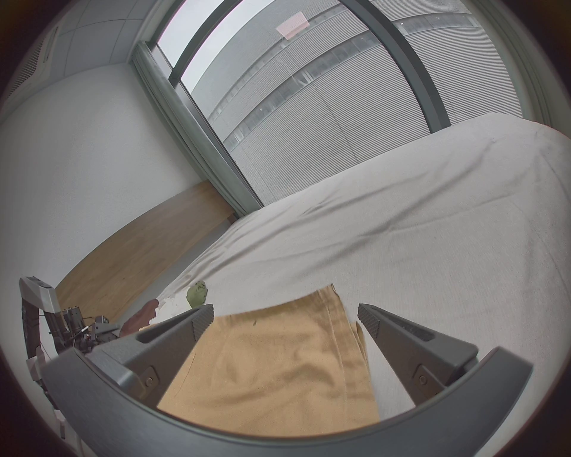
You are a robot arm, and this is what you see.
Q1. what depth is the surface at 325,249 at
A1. 11.0 inches or so.

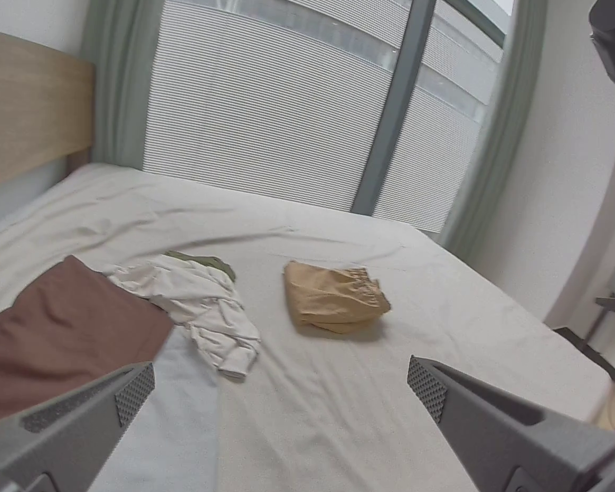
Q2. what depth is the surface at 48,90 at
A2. 22.3 inches or so.

